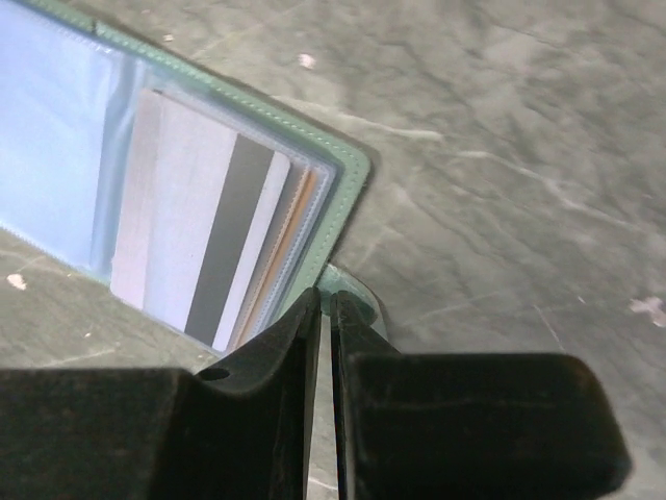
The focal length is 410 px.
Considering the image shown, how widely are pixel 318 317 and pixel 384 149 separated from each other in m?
0.061

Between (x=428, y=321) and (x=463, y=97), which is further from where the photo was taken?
(x=428, y=321)

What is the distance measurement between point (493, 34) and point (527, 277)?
0.073 meters

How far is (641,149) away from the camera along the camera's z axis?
11.0cm

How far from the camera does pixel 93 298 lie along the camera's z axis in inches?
7.46

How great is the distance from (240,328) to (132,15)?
4.66 inches

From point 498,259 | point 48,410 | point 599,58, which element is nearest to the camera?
point 48,410

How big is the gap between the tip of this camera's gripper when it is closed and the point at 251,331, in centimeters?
4.2

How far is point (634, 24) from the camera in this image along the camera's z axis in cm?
10.1

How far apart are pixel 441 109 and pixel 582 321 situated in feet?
0.270

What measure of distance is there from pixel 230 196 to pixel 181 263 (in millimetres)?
38

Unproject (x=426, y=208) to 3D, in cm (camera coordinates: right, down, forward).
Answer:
(2.7, -1.2, 13.2)

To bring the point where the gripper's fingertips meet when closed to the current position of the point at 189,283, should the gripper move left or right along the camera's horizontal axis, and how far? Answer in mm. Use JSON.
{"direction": "left", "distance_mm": 58}

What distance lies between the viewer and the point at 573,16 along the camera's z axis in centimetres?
10.3

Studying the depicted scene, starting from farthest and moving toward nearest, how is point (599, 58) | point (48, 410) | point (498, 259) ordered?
point (498, 259) → point (599, 58) → point (48, 410)

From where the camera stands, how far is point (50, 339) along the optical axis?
20.9 cm

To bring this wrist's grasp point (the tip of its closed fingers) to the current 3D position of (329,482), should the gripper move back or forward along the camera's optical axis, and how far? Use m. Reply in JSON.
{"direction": "forward", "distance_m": 0.046}

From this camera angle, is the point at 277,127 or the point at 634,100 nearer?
the point at 634,100

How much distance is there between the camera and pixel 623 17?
10.1 cm

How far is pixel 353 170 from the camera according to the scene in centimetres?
13.3

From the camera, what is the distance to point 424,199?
5.16 inches

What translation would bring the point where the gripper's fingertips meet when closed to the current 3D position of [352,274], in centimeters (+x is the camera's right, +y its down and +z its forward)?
(0.7, -0.7, -0.1)

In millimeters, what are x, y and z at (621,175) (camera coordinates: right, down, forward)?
(79, -20, 114)

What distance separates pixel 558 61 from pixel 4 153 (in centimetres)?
20.6

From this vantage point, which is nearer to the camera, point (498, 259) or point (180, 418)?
point (180, 418)

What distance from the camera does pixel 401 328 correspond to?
152 millimetres

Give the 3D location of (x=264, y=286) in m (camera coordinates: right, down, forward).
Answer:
(-0.029, 0.015, 0.157)
